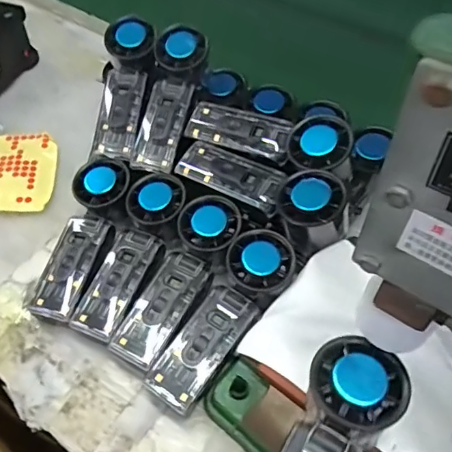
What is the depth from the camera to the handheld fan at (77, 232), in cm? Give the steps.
Edges: (111, 158), (45, 318)
True span across the view ≈ 16.5 cm
Span in pixels = √((111 − 45)² + (318 − 158)²) = 173 px
Focal length ≈ 510 px
Depth = focal length × true span / span in pixels = 510 × 16.5 / 173 = 48.6 cm
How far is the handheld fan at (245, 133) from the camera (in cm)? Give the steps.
Edges: (191, 114), (286, 144)
True span across the view ≈ 9.4 cm
Span in pixels = √((286 − 191)² + (144 − 114)²) = 100 px
Depth = focal length × true span / span in pixels = 510 × 9.4 / 100 = 47.9 cm
